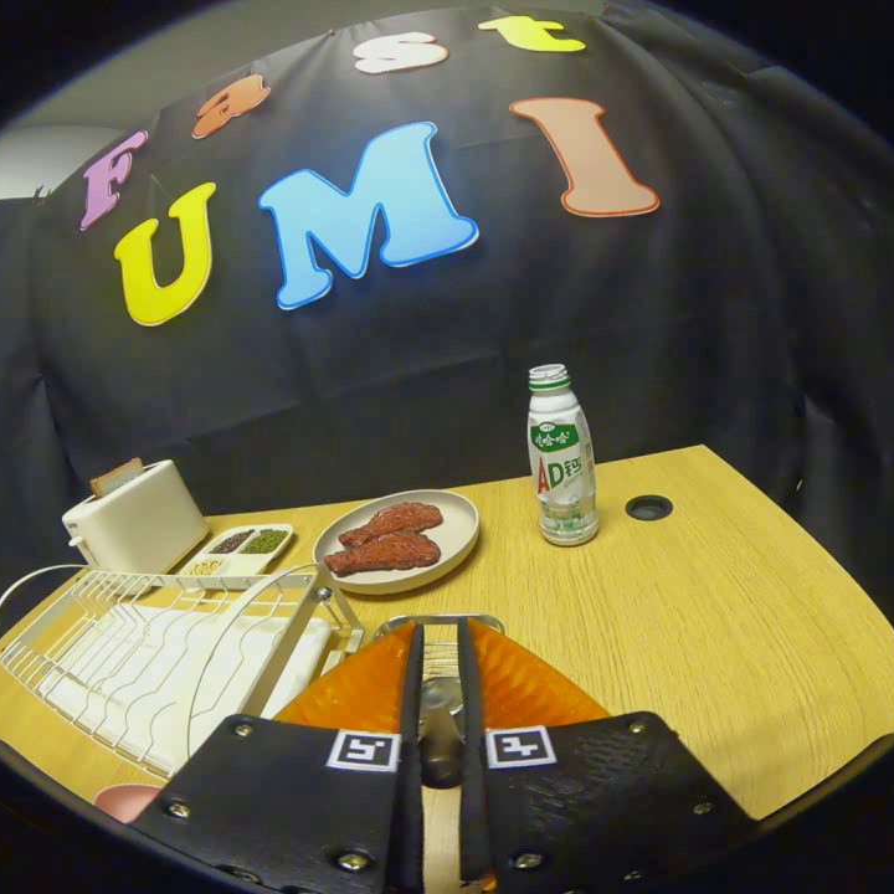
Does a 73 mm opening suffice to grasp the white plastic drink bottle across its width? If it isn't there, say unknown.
yes
